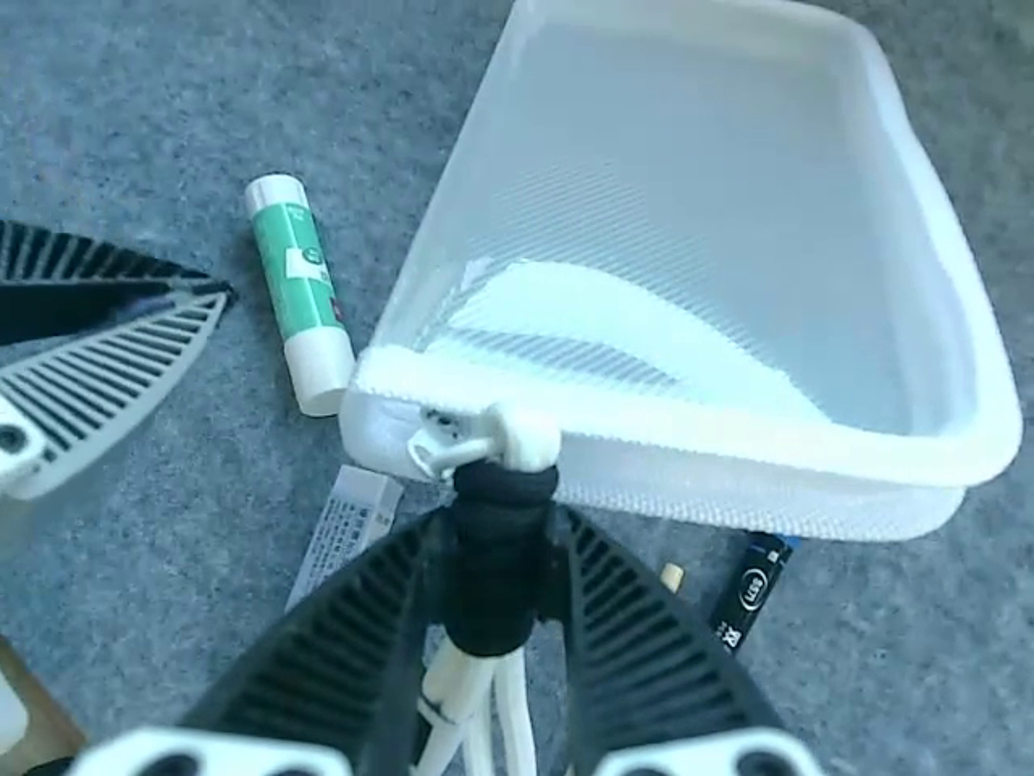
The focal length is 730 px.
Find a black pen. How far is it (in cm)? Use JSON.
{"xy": [753, 590], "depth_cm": 20.3}
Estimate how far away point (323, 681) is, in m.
0.086
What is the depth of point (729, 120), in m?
0.255
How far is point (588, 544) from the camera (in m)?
0.113
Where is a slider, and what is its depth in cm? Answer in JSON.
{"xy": [496, 434], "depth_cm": 12.0}
